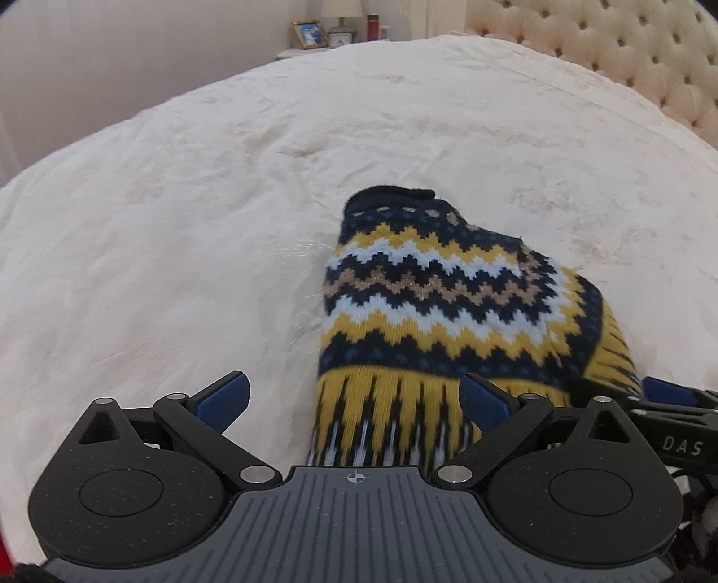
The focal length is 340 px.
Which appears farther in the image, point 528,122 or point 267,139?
point 528,122

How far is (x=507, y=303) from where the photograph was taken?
181 mm

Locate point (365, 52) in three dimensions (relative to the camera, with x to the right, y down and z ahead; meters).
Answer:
(0.029, -0.626, 0.669)

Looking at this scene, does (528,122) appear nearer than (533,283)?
No

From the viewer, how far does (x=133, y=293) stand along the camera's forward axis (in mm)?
204

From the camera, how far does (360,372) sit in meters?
0.152

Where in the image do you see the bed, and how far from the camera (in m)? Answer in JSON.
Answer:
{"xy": [179, 224], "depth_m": 0.244}

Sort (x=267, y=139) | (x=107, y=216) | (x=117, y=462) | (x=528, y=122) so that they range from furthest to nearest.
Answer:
1. (x=528, y=122)
2. (x=267, y=139)
3. (x=107, y=216)
4. (x=117, y=462)

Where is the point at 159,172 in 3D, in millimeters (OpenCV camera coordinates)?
(-209, -138, 294)

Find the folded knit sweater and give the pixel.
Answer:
(439, 291)

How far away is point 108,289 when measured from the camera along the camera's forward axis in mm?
203

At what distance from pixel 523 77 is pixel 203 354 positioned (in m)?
0.971

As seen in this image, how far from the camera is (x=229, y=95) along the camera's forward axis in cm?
44.6

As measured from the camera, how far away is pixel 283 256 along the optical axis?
23.1 centimetres

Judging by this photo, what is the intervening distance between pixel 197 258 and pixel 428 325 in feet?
0.556

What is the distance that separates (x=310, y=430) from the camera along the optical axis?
169mm

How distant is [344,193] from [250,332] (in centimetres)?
14.7

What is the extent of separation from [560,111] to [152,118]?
2.493 feet

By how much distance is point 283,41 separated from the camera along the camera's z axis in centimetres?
121.0
